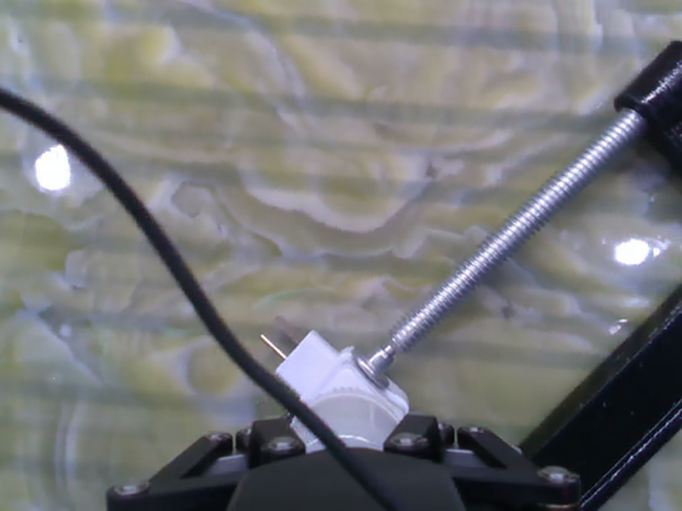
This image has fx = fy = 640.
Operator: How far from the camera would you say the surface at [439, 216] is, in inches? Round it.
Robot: 13
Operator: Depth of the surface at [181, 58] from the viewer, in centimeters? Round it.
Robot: 33
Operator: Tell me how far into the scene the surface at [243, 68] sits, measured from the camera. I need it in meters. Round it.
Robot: 0.33
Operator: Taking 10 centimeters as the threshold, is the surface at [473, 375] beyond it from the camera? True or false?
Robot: true
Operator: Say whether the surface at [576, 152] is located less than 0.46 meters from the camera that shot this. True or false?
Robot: true
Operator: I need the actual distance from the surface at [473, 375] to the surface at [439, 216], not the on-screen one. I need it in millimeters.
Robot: 81
